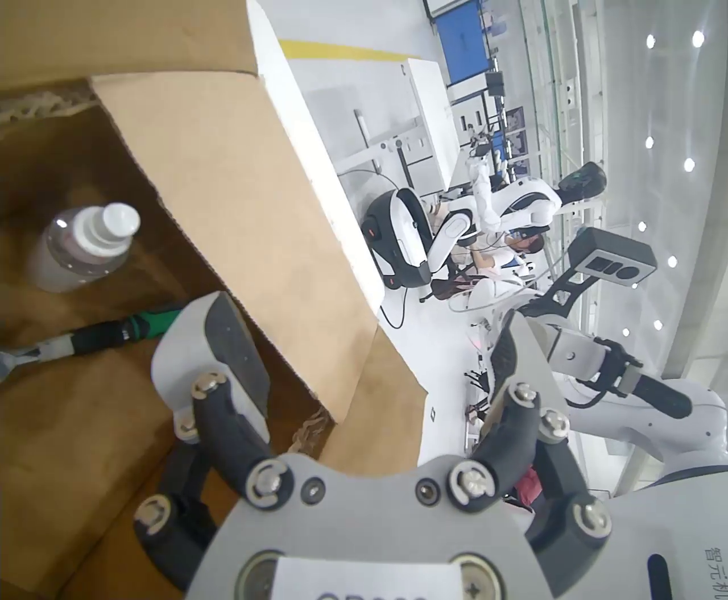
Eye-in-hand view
<question>If I'm looking through this camera, how far away is the bottle near (86, 249)? Give it in inches. Reply in plain English.</question>
<answer>Relative to the camera, the bottle near (86, 249) sits at a depth of 4.7 inches.</answer>
<question>Who's closer to the camera, the spot at pixel (545, 446) or the spot at pixel (315, 293)? Reply in plain English.</question>
<answer>Of the spot at pixel (545, 446) and the spot at pixel (315, 293), the lower depth value goes to the spot at pixel (545, 446).</answer>
<question>How do the spot at pixel (399, 256) and the spot at pixel (152, 133) compare, which is closer to the camera? Reply in plain English.</question>
<answer>Looking at the spot at pixel (399, 256) and the spot at pixel (152, 133), the camera sits closer to the spot at pixel (152, 133).</answer>
<question>Tell me which of the spot at pixel (425, 486) and the spot at pixel (165, 20) sits nearer to the lens. Reply in plain English.</question>
<answer>For the spot at pixel (425, 486) versus the spot at pixel (165, 20), closer to the camera is the spot at pixel (425, 486).</answer>
<question>In the actual world, the spot at pixel (399, 256) is how far from the spot at pixel (165, 20)? Give it in inches. Reply in plain English.</question>
<answer>The segment joining the spot at pixel (399, 256) and the spot at pixel (165, 20) has a length of 69.6 inches.</answer>
<question>Checking: how far is the spot at pixel (403, 27) from my camera right now? Give it in inches. Reply in plain English.</question>
<answer>The spot at pixel (403, 27) is at a depth of 133.2 inches.</answer>
<question>How far is the spot at pixel (545, 446) to the bottle near (86, 249)? Give it in inches. Reply in plain English.</question>
<answer>The distance separating the spot at pixel (545, 446) and the bottle near (86, 249) is roughly 7.9 inches.</answer>
